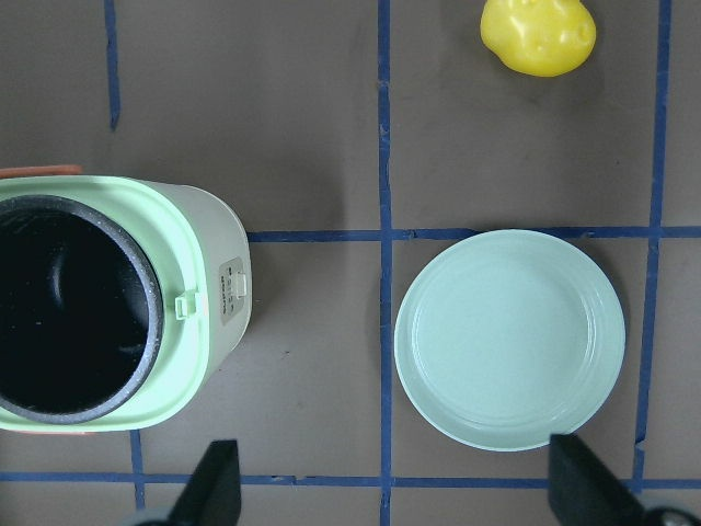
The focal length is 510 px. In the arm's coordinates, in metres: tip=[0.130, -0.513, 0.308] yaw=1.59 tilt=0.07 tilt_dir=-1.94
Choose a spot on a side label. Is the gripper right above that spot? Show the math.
Side label: at (232, 293)
Going straight down, the gripper lands at: (388, 302)
Gap right in the picture ~ -0.115 m
Gap up in the picture ~ 0.023 m
Picture right, in the arm's axes = (cos(yaw), sin(yaw)) = (cos(1.59), sin(1.59)) = (-0.019, 1.000)
Picture up, in the arm's axes = (-sin(yaw), cos(yaw)) = (-1.000, -0.019)
Move = gap right * picture right + gap up * picture up = -0.115 * (-0.019, 1.000) + 0.023 * (-1.000, -0.019) = (-0.021, -0.115) m
Goal = tip + move = (0.130, -0.513) + (-0.021, -0.115) = (0.109, -0.628) m
Distance to move = sqrt((-0.021)**2 + (-0.115)**2) = 0.117 m
Lined up (within 0.02 m)? 0.117 >= 0.02, so no
